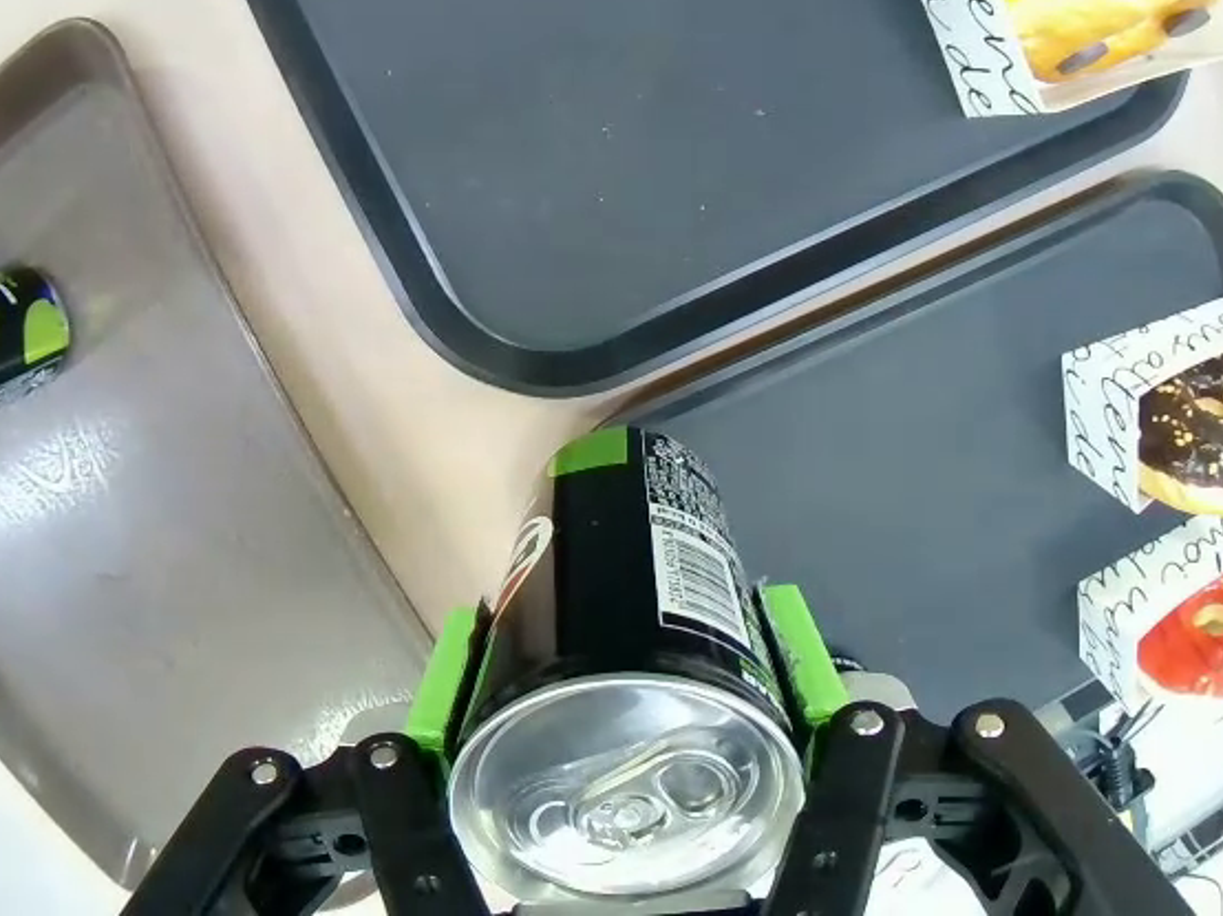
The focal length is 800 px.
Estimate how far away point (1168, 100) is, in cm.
25.1
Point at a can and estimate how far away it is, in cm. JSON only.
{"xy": [625, 760], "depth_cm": 10.2}
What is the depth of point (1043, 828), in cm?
7.6
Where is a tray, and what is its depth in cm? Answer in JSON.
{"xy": [625, 100], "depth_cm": 25.5}
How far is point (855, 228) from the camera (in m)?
0.273
